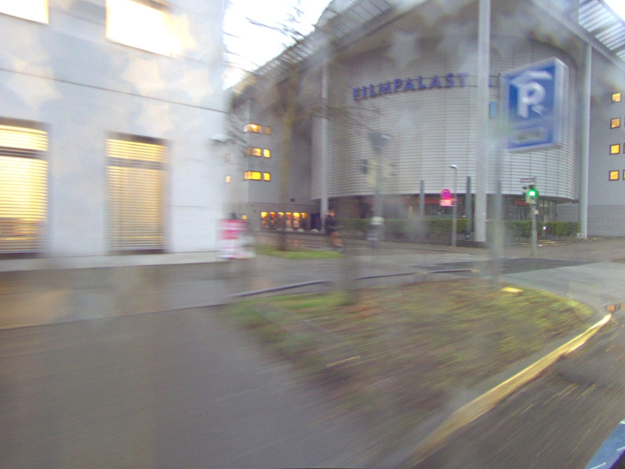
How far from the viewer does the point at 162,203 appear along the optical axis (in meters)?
10.6

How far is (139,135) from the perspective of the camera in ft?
33.1

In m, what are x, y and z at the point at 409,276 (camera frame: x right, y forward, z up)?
(2.34, 9.29, -0.96)

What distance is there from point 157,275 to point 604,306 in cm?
871

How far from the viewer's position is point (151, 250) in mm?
10314

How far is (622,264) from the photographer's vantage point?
14.0 meters

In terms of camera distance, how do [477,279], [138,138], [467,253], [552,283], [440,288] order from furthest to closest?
[467,253]
[138,138]
[552,283]
[477,279]
[440,288]

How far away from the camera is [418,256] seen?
15.1 meters

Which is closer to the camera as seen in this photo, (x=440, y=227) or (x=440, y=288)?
(x=440, y=288)

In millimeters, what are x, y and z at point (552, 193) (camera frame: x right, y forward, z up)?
(20703, 32796, 3358)

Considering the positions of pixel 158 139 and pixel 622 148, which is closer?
pixel 158 139

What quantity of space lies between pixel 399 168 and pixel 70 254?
27791 mm

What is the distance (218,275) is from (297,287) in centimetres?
243

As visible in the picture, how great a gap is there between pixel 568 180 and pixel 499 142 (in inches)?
1293

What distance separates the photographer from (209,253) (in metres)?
11.1

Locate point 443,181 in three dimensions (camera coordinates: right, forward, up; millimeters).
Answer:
(10890, 31731, 4224)

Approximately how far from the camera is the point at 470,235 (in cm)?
2674

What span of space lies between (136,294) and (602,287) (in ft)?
33.8

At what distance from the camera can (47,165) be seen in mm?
8858

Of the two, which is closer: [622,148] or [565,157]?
[565,157]

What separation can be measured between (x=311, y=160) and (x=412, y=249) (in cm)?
2798

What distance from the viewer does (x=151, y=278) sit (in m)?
8.19

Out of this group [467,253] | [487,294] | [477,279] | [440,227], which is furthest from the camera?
[440,227]
